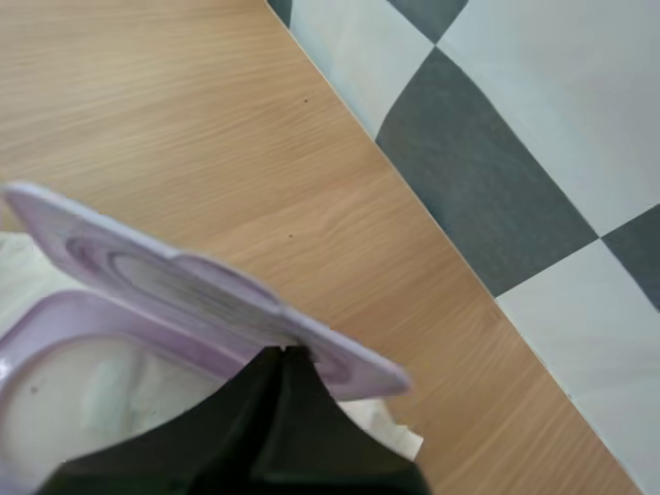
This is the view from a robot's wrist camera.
### I want to know how far the point at column 365, row 339 is from the camera.
0.245 m.

### Depth-wise, how much farther is the point at column 322, row 106 than the point at column 596, row 60?
0.145 m.

### Pick the nearer of the point at column 572, row 294 and the point at column 393, row 233.
The point at column 572, row 294.

### Distance of the point at column 605, row 436 from camera < 0.12 m? Yes or no?
No.

